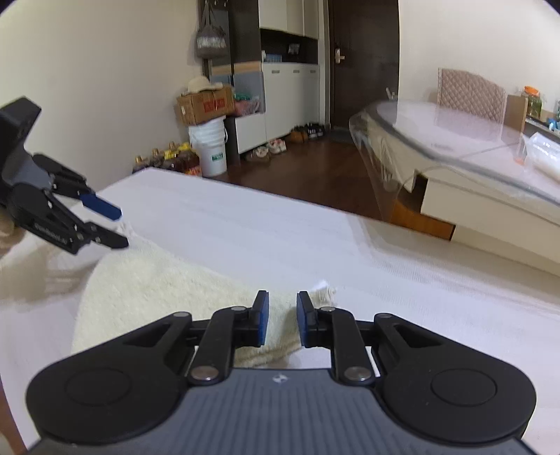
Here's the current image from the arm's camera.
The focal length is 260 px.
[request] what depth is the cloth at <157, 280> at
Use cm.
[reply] About 19.0 centimeters
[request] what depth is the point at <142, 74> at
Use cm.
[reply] About 144.0 centimeters
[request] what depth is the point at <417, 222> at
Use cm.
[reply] About 27.7 centimeters
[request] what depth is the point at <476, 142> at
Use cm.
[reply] About 27.9 centimeters
